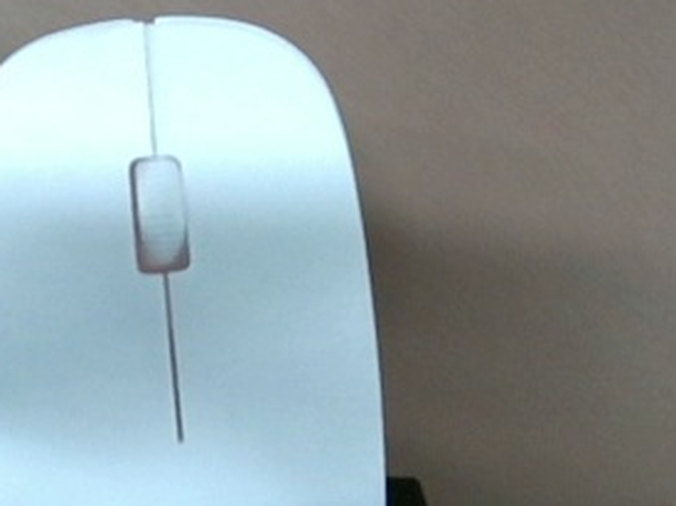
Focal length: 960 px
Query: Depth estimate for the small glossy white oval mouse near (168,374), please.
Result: Approximately 13.1cm
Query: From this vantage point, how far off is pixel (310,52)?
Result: Approximately 18.0cm
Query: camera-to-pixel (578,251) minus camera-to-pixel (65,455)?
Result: Approximately 6.8cm
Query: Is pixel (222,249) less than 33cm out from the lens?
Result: Yes
